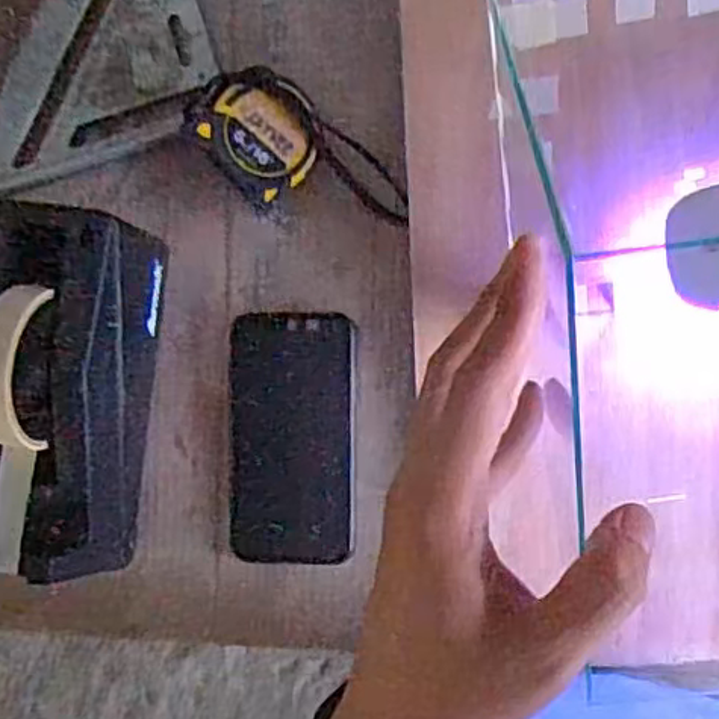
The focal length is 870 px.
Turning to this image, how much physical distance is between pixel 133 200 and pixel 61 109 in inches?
2.73

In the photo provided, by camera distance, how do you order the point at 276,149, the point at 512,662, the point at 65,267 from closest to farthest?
the point at 512,662, the point at 65,267, the point at 276,149

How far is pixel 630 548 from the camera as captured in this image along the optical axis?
253 millimetres

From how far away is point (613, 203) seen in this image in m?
0.50

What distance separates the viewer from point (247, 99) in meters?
0.51

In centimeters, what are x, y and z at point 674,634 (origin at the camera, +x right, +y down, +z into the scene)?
(18.5, 16.2, 49.1)

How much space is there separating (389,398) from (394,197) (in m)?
0.12

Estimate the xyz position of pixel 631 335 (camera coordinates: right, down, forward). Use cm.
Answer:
(15.9, -1.4, 49.9)

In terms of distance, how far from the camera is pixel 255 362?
0.54m

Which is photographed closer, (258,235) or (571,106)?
(571,106)

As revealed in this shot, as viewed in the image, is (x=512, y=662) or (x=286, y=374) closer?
(x=512, y=662)

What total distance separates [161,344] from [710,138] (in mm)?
346

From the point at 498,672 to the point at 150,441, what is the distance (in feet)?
1.12

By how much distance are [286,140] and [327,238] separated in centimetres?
6.0

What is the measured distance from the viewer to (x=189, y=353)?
0.55 meters

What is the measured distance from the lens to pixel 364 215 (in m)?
0.52

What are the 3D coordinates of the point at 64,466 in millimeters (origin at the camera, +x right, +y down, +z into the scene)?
(-157, 58, 474)

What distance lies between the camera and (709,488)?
494 mm

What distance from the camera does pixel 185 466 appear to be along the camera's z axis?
54.7cm

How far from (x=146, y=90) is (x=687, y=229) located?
0.33 metres

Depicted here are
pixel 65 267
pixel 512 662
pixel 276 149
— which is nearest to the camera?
pixel 512 662

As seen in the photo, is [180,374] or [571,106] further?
[180,374]

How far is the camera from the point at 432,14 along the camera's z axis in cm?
51.8
